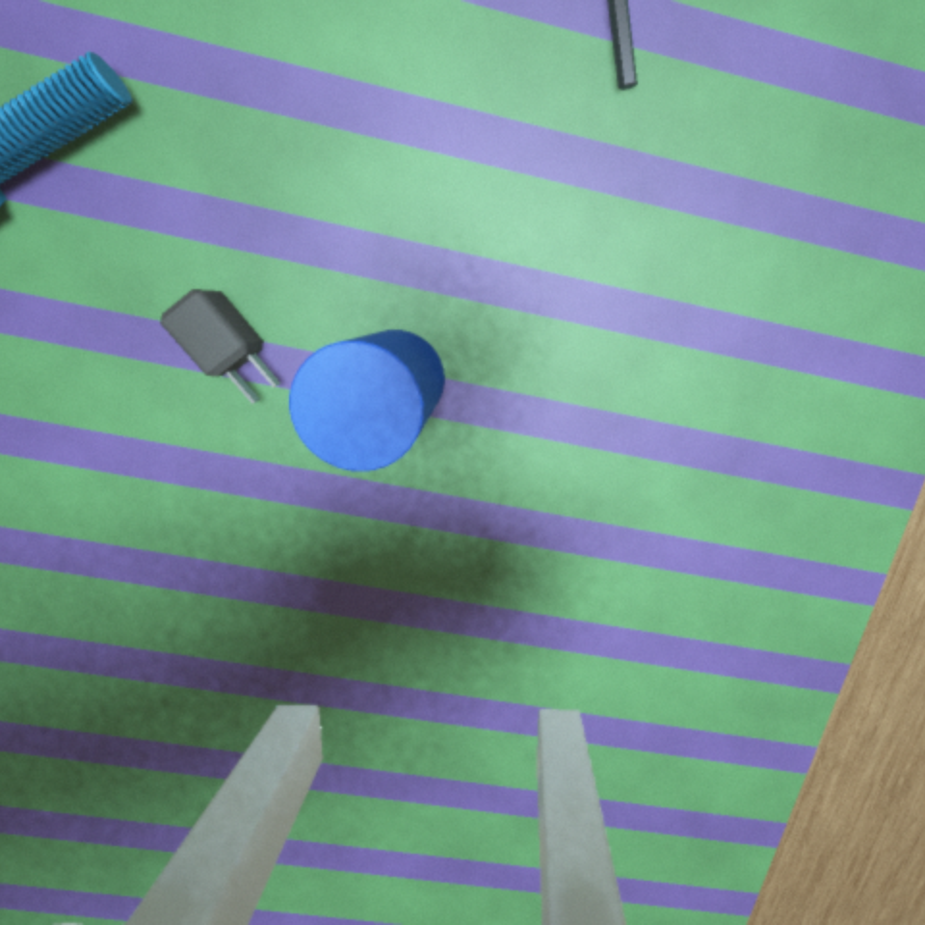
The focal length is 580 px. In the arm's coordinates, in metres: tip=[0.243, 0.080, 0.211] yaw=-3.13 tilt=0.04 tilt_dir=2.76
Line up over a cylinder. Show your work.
Cylinder: at (367, 397)
Where the gripper would land: (473, 463)
Error right in the picture ≈ -0.032 m
Error up in the picture ≈ 0.046 m
Picture right, in the arm's axes = (cos(yaw), sin(yaw)) = (cos(-3.13), sin(-3.13)) = (-1.000, -0.012)
Picture up, in the arm's axes = (-sin(yaw), cos(yaw)) = (0.012, -1.000)
Move = error right × picture right + error up × picture up = -0.032 × (-1.000, -0.012) + 0.046 × (0.012, -1.000) = (0.033, -0.046) m
Target = tip + move = (0.243, 0.080) + (0.033, -0.046) = (0.276, 0.034) m
Length of the move = √(0.033² + (-0.046)²) = 0.057 m
Lined up to begin with (within 0.02 m)? 0.057 ≥ 0.02, so no
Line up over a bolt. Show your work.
Bolt: at (10, 141)
Where the gripper would land: (473, 463)
Error right in the picture ≈ -0.178 m
Error up in the picture ≈ 0.135 m
Picture right, in the arm's axes = (cos(yaw), sin(yaw)) = (cos(-3.13), sin(-3.13)) = (-1.000, -0.012)
Picture up, in the arm's axes = (-sin(yaw), cos(yaw)) = (0.012, -1.000)
Move = error right × picture right + error up × picture up = -0.178 × (-1.000, -0.012) + 0.135 × (0.012, -1.000) = (0.180, -0.133) m
Target = tip + move = (0.243, 0.080) + (0.180, -0.133) = (0.423, -0.053) m
Length of the move = √(0.180² + (-0.133)²) = 0.224 m
Lined up to begin with (within 0.02 m)? 0.224 ≥ 0.02, so no
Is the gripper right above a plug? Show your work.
Plug: at (216, 336)
Where the gripper would land: (473, 463)
Error right in the picture ≈ -0.107 m
Error up in the picture ≈ 0.062 m
Picture right, in the arm's axes = (cos(yaw), sin(yaw)) = (cos(-3.13), sin(-3.13)) = (-1.000, -0.012)
Picture up, in the arm's axes = (-sin(yaw), cos(yaw)) = (0.012, -1.000)
Move = error right × picture right + error up × picture up = -0.107 × (-1.000, -0.012) + 0.062 × (0.012, -1.000) = (0.108, -0.061) m
Target = tip + move = (0.243, 0.080) + (0.108, -0.061) = (0.351, 0.019) m
Length of the move = √(0.108² + (-0.061)²) = 0.124 m
Lined up (within 0.02 m)? 0.124 ≥ 0.02, so no
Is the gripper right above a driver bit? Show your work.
Driver bit: at (623, 43)
Where the gripper would land: (473, 463)
Error right in the picture ≈ 0.063 m
Error up in the picture ≈ 0.184 m
Picture right, in the arm's axes = (cos(yaw), sin(yaw)) = (cos(-3.13), sin(-3.13)) = (-1.000, -0.012)
Picture up, in the arm's axes = (-sin(yaw), cos(yaw)) = (0.012, -1.000)
Move = error right × picture right + error up × picture up = 0.063 × (-1.000, -0.012) + 0.184 × (0.012, -1.000) = (-0.061, -0.185) m
Target = tip + move = (0.243, 0.080) + (-0.061, -0.185) = (0.182, -0.105) m
Length of the move = √((-0.061)² + (-0.185)²) = 0.195 m
Lined up (within 0.02 m)? 0.195 ≥ 0.02, so no
